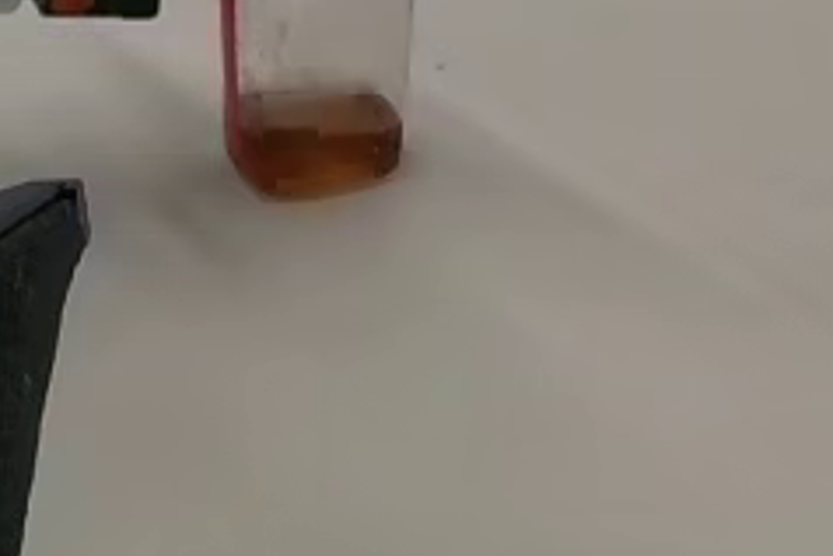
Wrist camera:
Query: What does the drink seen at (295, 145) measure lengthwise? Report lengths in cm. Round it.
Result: 5cm.
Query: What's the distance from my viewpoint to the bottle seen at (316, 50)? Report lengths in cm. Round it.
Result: 41cm.
